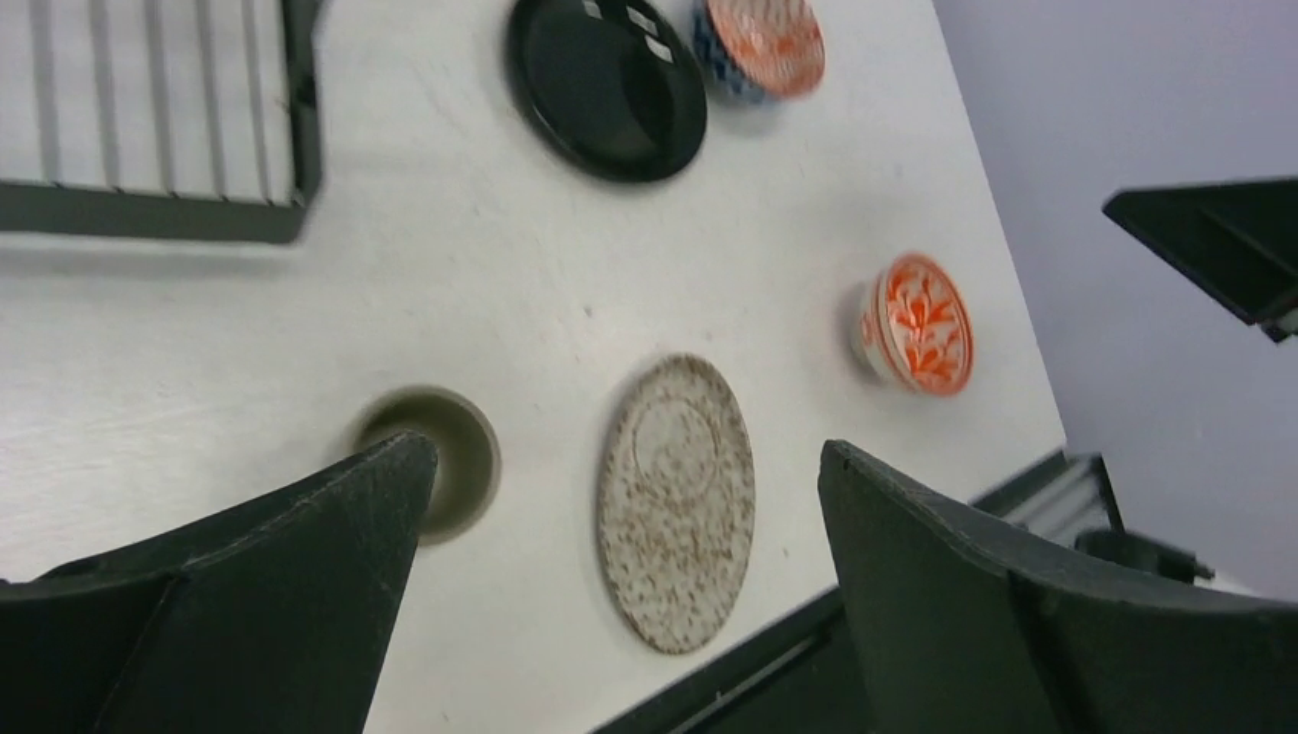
To keep the part of the dish rack at [159, 106] in view, which half of the photo should you cover, the left or right?
Answer: right
To centre the patterned bowl at [913, 291] in the next shot, should the wrist yaw left or right?
Answer: right
